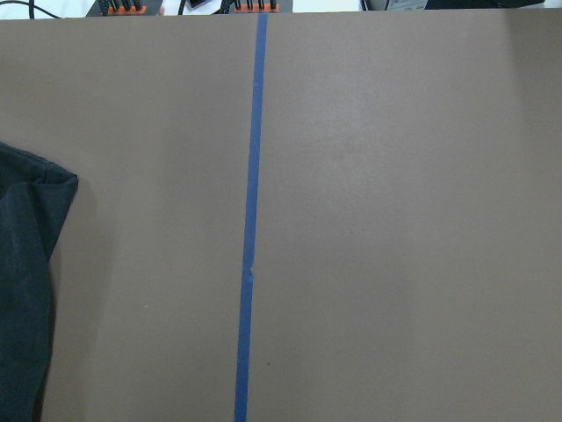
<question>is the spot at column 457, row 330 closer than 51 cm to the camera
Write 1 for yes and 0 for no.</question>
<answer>1</answer>
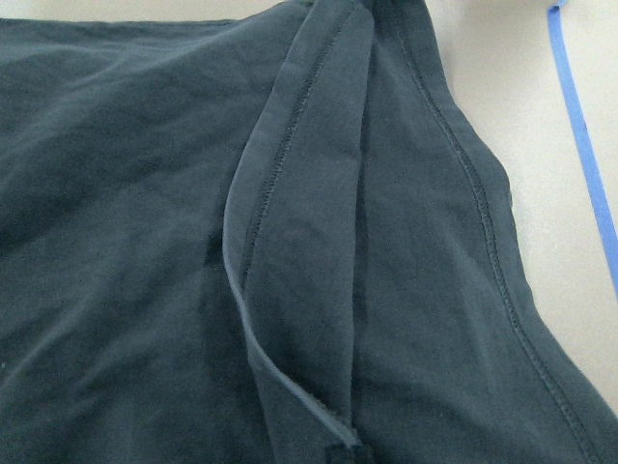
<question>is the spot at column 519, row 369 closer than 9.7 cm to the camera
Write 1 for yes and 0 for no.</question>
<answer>0</answer>
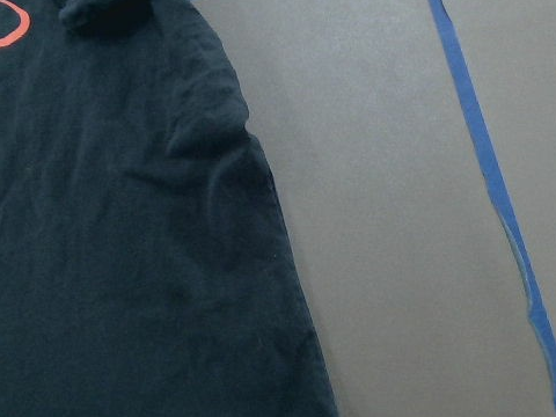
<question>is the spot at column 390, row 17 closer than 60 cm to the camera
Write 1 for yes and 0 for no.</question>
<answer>1</answer>
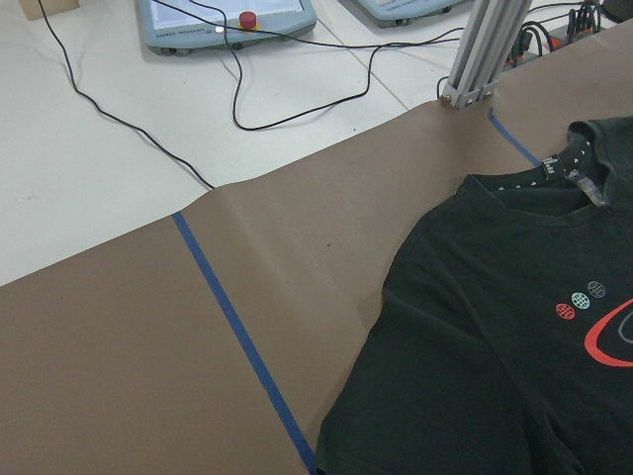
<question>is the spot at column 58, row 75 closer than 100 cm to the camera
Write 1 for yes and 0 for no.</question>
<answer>1</answer>
